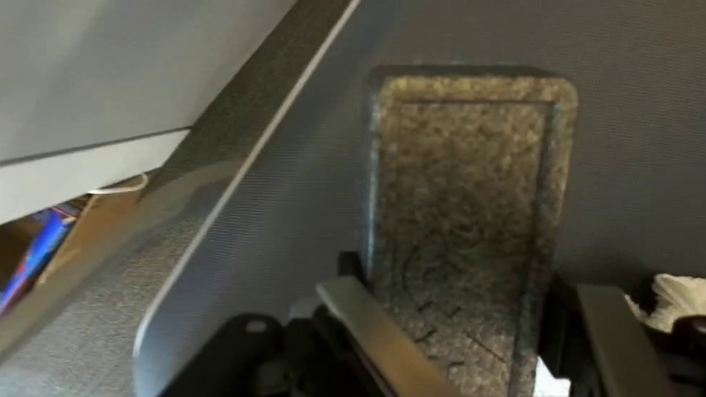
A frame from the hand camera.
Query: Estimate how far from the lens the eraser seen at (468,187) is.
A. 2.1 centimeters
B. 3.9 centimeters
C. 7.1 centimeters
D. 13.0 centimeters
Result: D.
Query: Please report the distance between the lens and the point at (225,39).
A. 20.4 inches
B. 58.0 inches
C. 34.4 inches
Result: C.
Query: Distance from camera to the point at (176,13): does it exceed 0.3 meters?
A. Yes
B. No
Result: A.
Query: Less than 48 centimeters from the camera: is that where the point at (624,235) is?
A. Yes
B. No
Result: A.
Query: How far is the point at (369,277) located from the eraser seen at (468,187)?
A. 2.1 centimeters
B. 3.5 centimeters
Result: B.
